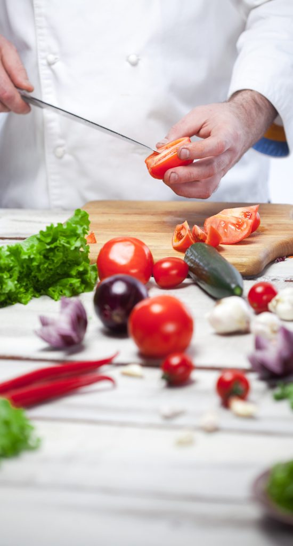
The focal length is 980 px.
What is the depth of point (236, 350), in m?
1.05
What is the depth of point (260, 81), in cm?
149.5
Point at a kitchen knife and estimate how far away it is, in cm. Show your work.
Pixel: (79, 118)
Endpoints: (18, 90), (157, 152)
Size in the image = √((157 − 18)² + (152 − 90)²) = 152 px
Real size ≈ 22.5 cm
Distance = focal length × real size ÷ size in the image = 980 × 22.5 ÷ 152 = 145.1 cm
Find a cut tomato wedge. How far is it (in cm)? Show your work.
Pixel: (229, 228)
Endpoints: (204, 223), (250, 231)
Size in the image = √((250 − 204)² + (231 − 223)²) = 47 px
Real size ≈ 6.5 cm
Distance = focal length × real size ÷ size in the image = 980 × 6.5 ÷ 47 = 135.5 cm
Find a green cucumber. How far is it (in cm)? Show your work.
Pixel: (213, 271)
Endpoints: (187, 248), (241, 295)
Size in the image = √((241 − 187)² + (295 − 248)²) = 72 px
Real size ≈ 8.6 cm
Distance = focal length × real size ÷ size in the image = 980 × 8.6 ÷ 72 = 117.1 cm
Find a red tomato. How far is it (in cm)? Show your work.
Pixel: (161, 326)
Endpoints: (128, 323), (193, 329)
Size in the image = √((193 − 128)² + (329 − 323)²) = 65 px
Real size ≈ 6.7 cm
Distance = focal length × real size ÷ size in the image = 980 × 6.7 ÷ 65 = 101.0 cm
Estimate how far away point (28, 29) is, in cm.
154.3
